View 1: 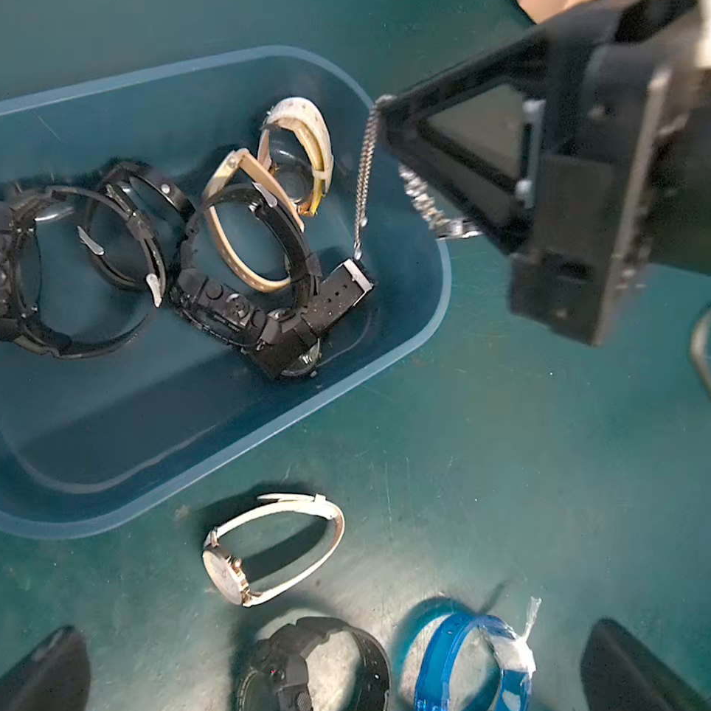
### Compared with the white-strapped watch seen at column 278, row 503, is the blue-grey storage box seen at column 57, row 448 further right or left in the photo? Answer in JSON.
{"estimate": "left"}

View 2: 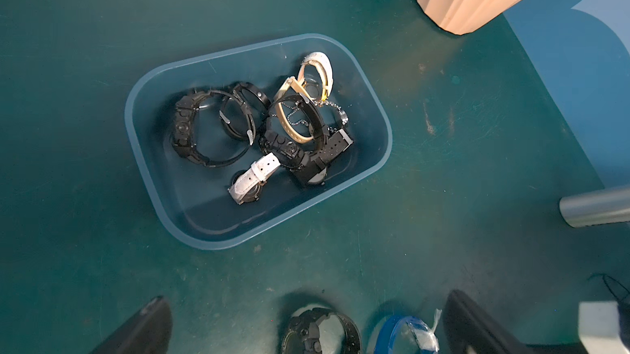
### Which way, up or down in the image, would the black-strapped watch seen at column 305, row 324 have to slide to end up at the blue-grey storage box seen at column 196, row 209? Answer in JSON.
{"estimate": "up"}

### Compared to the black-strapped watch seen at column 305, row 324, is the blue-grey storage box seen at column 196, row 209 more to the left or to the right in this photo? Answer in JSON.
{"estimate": "left"}

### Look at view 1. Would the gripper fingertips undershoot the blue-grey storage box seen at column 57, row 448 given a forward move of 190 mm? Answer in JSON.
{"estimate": false}

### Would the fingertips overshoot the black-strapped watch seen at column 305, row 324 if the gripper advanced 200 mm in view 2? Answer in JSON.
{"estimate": true}

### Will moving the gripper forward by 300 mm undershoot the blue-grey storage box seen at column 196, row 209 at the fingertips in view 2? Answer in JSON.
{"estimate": false}

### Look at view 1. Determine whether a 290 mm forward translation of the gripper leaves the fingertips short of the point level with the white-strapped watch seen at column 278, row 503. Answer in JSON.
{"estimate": false}

